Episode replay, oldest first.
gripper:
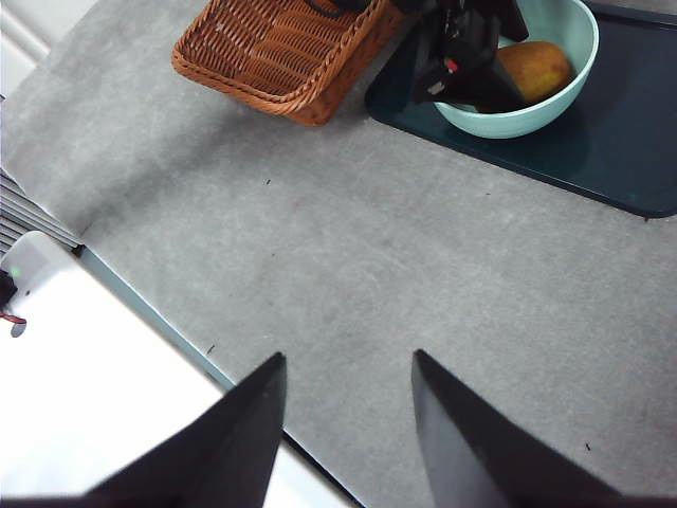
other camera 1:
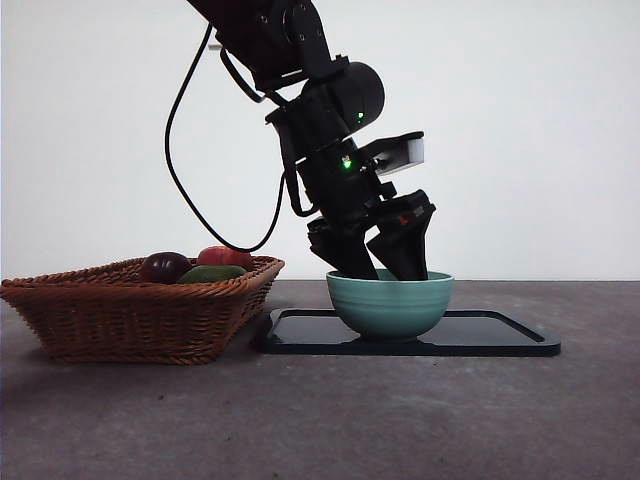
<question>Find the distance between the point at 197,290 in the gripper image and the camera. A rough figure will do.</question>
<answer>16 in</answer>
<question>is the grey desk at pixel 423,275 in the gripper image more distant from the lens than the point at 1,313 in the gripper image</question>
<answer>no</answer>
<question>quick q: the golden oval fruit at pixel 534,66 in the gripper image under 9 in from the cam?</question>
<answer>no</answer>
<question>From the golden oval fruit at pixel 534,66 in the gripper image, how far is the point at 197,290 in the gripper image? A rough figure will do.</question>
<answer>13 in</answer>
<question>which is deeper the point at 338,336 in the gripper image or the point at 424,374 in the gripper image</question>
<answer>the point at 338,336 in the gripper image</answer>
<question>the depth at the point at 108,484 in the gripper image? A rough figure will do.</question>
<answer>3 in</answer>
